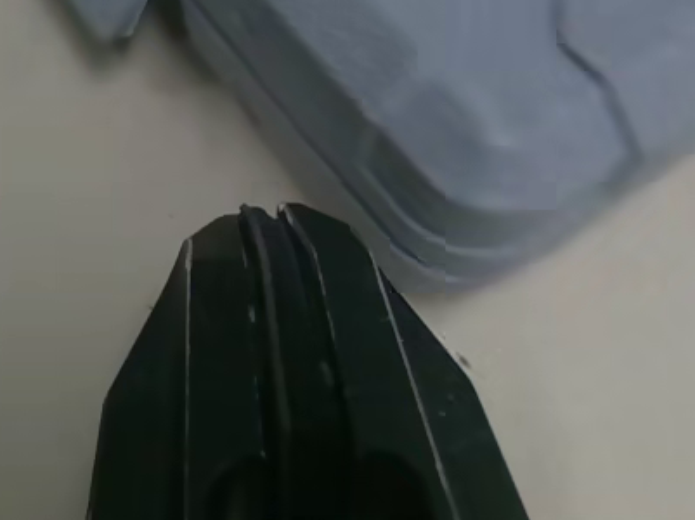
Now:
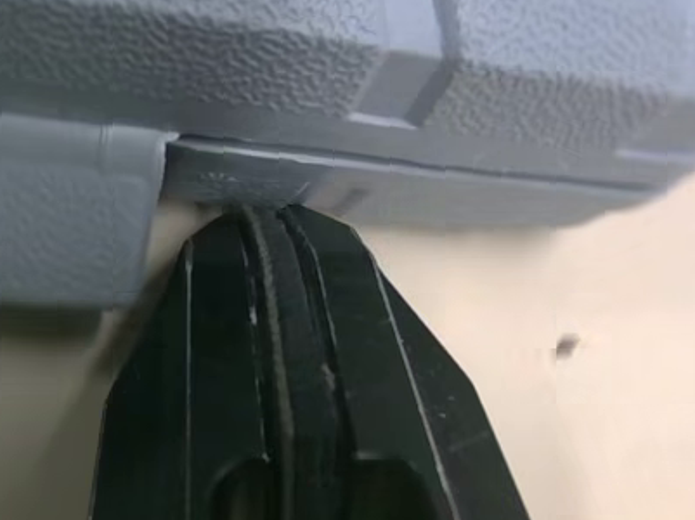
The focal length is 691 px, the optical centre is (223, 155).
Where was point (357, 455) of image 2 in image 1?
on the gripper
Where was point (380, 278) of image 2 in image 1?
on the gripper
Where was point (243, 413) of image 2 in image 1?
on the gripper
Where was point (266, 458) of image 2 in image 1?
on the gripper
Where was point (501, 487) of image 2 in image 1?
on the gripper
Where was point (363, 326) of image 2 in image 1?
on the gripper
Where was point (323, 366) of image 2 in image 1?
on the gripper
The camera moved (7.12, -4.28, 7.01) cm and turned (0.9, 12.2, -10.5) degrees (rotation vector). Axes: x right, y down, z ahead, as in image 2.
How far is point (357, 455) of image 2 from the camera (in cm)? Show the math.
Match in image 1: it moves with the camera, so can't triangulate
Estimated depth ≈ 5.5 cm
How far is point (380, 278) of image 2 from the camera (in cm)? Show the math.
Match in image 1: it moves with the camera, so can't triangulate
Estimated depth ≈ 7.0 cm
